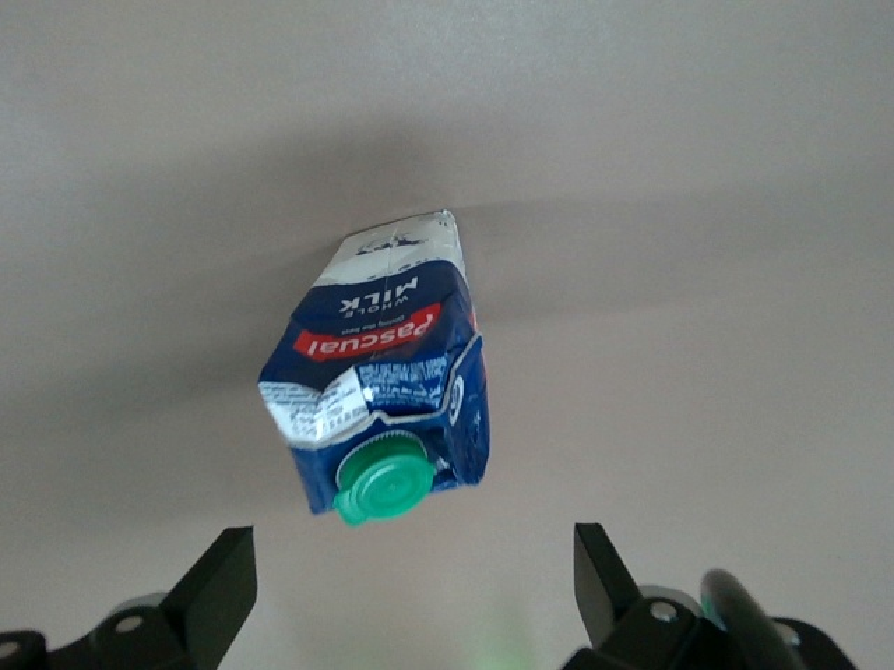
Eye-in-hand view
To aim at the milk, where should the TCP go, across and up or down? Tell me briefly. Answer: Adjust 1.1cm to the left and 3.5cm up.
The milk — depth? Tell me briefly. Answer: Roughly 18.0cm from the viewpoint.
